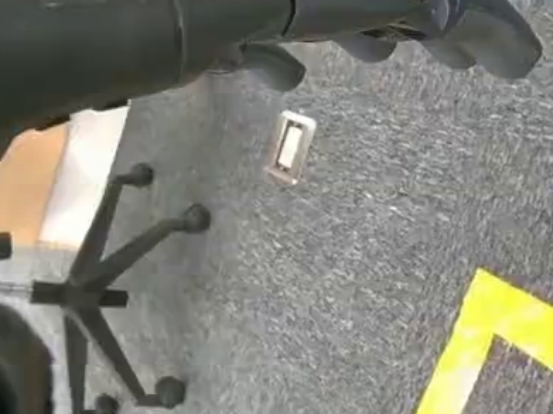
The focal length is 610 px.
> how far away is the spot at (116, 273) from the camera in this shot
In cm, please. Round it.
about 123 cm
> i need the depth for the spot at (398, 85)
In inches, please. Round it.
about 32 in
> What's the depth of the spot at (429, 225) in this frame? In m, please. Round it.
about 0.72 m
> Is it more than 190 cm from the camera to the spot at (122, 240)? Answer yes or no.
no
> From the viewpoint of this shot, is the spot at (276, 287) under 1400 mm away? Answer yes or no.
yes
